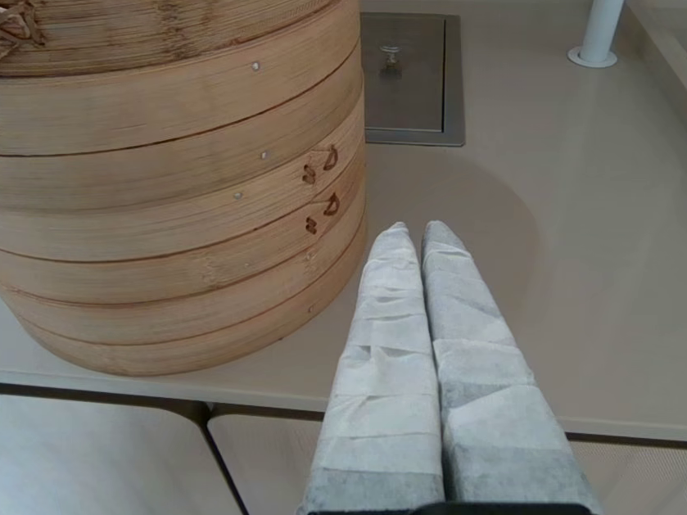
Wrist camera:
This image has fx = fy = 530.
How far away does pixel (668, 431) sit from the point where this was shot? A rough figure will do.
About 27 centimeters.
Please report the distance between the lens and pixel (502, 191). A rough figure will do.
About 41 centimeters.
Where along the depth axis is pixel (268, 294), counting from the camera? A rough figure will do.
About 29 centimeters.
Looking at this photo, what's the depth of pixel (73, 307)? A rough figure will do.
About 27 centimeters.
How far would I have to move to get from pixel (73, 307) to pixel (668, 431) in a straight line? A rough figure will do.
About 31 centimeters.
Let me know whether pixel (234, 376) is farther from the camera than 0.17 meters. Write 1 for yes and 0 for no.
1
